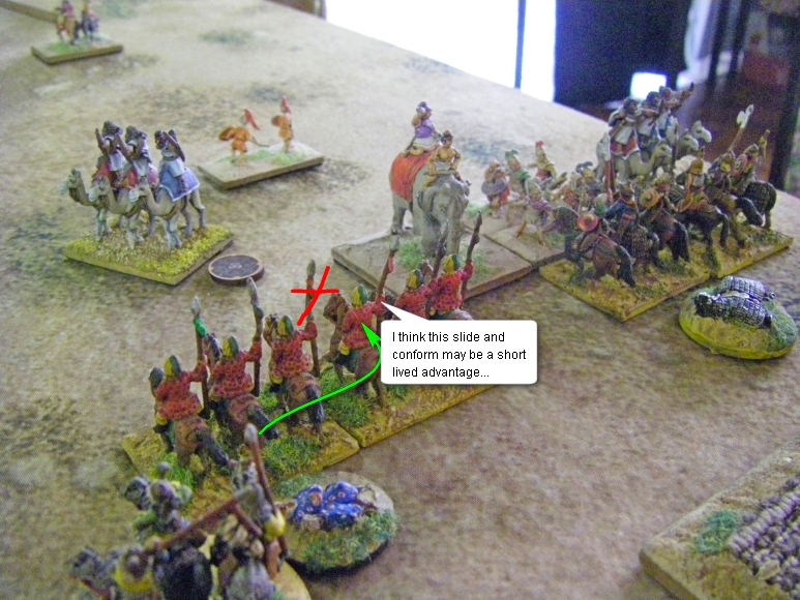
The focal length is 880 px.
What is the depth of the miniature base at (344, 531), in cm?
16.7
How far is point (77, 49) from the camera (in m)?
0.436
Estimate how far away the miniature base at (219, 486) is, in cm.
18.6
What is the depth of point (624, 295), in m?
0.256
